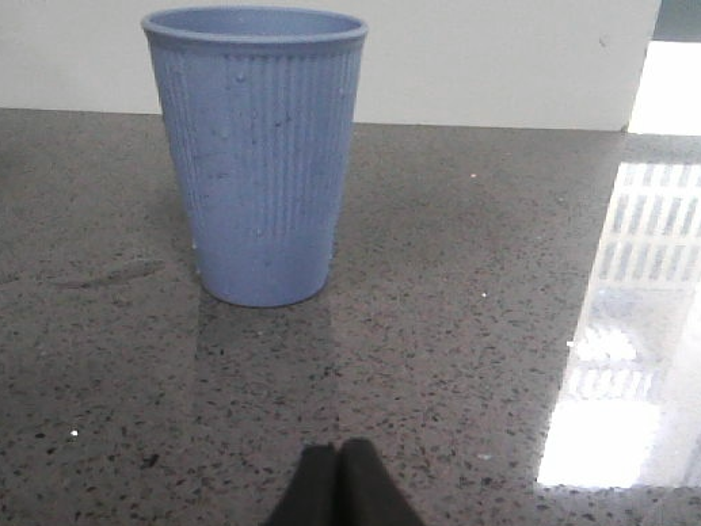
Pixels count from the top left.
Operator: Looking at the image, does the pale blue ribbed cup sit to the right of the end effector? Return a boolean.
Robot: False
Operator: How far does the TCP still need to travel forward to reach the level of the pale blue ribbed cup? Tell me briefly.
Robot: 134mm.
Operator: wrist cam says up or down from the gripper axis for the pale blue ribbed cup? Tell me briefly.
Robot: Up in the wrist-cam view.
